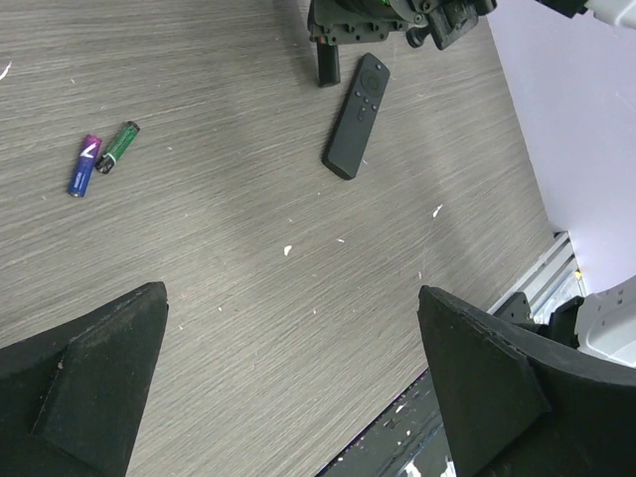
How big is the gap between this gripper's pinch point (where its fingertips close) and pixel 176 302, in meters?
0.20

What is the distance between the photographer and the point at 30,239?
0.26 meters

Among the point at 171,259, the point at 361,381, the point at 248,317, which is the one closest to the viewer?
the point at 171,259

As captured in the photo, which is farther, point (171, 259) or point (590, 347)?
point (590, 347)

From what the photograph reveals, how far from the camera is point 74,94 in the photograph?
11.39 inches

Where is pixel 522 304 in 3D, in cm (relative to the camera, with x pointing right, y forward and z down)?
(28.7, 61.5, 9.3)

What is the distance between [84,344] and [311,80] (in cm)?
38.9

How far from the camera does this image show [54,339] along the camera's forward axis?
9.0cm

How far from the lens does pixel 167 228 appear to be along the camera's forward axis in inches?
12.59

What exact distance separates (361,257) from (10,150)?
12.17 inches

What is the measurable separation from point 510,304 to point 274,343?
1.243 feet

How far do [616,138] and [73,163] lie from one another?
71.2cm

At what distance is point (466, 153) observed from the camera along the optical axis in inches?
23.36

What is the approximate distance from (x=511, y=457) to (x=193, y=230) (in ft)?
0.94

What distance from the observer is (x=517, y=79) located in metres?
0.70

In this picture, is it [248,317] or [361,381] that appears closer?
[248,317]

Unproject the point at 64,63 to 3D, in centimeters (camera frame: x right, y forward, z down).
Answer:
(-17.6, 28.8, -12.2)

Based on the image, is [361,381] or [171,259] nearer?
[171,259]

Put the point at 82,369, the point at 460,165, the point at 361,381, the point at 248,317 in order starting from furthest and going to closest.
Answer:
the point at 460,165, the point at 361,381, the point at 248,317, the point at 82,369

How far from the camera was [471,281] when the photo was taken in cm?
56.1

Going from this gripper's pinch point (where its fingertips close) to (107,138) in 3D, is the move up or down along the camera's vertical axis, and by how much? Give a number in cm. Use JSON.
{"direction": "up", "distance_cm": 9.0}

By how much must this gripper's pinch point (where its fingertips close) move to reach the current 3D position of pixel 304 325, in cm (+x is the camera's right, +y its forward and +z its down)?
(-0.3, 23.9, 6.0)

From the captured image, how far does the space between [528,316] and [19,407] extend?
652 millimetres

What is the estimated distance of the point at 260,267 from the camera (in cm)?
36.7

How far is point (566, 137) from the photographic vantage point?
2.254 ft

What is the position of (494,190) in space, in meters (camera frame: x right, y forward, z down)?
(0.254, 0.629, -0.069)

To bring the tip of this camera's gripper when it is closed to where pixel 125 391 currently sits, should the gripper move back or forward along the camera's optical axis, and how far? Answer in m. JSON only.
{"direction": "back", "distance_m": 0.038}
